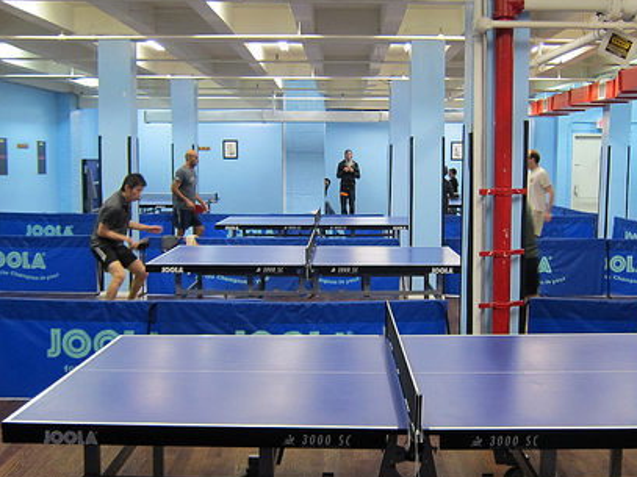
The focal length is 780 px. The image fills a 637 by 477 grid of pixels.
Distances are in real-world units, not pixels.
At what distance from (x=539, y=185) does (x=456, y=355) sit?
610 cm

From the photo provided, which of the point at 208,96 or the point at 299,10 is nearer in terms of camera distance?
the point at 299,10

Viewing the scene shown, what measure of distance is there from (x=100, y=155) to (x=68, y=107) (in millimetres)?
11713

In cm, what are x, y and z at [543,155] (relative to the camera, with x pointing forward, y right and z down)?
(2450, 719, -264)

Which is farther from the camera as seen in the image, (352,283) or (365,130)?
(365,130)

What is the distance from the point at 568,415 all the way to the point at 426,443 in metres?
0.61

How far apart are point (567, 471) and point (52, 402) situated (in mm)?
3227

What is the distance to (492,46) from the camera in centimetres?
691

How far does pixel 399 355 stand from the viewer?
351 cm

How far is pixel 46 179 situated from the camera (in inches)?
852

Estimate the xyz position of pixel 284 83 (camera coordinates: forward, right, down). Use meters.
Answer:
(22.95, -1.00, -4.56)

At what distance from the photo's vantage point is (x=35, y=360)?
19.9 feet

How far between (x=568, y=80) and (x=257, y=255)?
12.1 metres

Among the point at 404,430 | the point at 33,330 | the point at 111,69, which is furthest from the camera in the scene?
the point at 111,69

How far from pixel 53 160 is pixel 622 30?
61.5ft

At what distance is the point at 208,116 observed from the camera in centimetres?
2248

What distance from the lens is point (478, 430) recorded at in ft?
9.29

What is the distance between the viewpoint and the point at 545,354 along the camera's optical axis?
3.96m

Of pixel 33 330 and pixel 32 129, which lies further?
pixel 32 129

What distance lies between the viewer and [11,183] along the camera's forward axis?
19.3 metres

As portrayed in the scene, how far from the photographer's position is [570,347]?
4.09 meters

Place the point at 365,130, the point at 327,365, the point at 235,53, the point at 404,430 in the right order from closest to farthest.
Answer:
1. the point at 404,430
2. the point at 327,365
3. the point at 235,53
4. the point at 365,130

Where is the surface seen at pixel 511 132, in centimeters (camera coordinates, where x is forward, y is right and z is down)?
(688, 172, -95)
